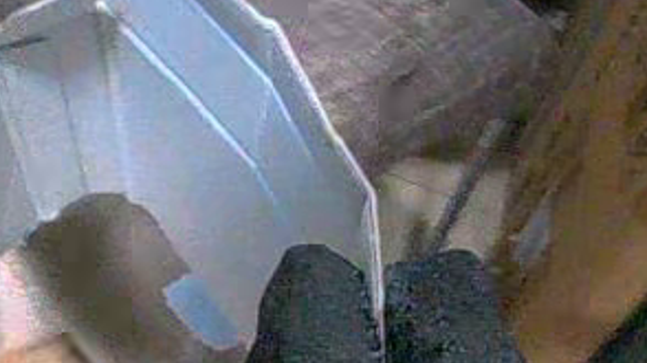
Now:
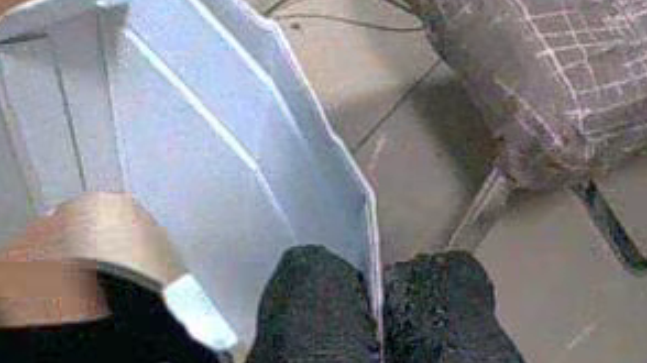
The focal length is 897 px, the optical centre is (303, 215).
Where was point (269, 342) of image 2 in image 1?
on the gripper
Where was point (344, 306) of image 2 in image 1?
on the gripper
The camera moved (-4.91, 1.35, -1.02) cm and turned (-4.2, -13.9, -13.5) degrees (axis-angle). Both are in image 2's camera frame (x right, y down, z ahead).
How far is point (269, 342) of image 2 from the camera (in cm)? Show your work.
Same point in image 1: it moves with the camera, so can't triangulate
Depth ~ 8.0 cm
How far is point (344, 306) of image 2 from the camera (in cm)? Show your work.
Same point in image 1: it moves with the camera, so can't triangulate
Depth ~ 8.4 cm
